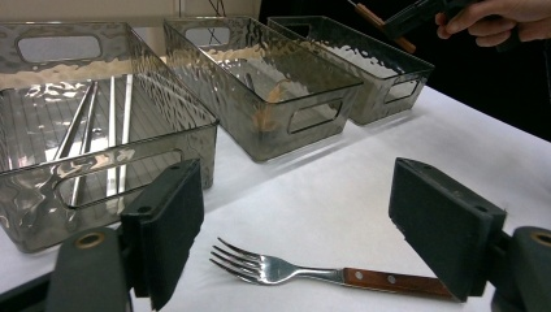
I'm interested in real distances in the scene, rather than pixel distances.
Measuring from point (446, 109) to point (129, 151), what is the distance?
1.749 feet

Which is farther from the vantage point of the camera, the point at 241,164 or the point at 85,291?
the point at 241,164

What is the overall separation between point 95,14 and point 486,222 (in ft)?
5.878

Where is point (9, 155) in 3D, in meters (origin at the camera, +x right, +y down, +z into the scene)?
(-0.246, -0.001, 0.259)

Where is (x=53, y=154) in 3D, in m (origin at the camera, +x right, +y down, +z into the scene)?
(-0.214, -0.002, 0.270)

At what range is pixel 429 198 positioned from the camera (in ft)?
0.266

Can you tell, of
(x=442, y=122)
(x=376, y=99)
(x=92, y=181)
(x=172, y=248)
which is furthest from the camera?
(x=442, y=122)

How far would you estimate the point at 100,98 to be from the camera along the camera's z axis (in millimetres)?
354

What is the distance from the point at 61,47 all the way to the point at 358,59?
0.481 metres

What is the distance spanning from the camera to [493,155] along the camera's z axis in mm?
417

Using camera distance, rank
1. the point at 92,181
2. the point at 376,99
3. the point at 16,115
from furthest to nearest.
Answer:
the point at 376,99 > the point at 16,115 > the point at 92,181

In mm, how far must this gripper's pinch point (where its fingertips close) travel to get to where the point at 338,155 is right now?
248

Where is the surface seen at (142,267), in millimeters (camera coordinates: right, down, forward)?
(-32, 27, 68)

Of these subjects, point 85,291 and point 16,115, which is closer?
point 85,291

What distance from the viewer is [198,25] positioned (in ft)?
1.447

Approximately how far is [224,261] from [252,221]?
0.151 ft

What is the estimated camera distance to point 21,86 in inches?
13.53

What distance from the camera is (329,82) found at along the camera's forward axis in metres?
0.387

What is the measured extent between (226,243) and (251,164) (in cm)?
11.3

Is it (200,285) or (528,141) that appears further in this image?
(528,141)

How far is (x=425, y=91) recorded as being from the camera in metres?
0.568

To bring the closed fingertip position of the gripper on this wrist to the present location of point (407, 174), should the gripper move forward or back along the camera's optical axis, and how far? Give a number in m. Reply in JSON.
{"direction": "back", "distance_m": 0.024}

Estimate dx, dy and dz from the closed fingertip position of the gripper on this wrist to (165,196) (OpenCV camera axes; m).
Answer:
(-0.038, 0.003, -0.040)

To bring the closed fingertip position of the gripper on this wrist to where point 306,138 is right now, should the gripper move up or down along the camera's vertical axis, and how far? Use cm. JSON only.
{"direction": "up", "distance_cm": 2.9}

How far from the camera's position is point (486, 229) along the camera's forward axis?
6.5cm

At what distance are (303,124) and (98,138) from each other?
0.802ft

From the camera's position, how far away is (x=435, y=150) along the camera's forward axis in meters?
0.400
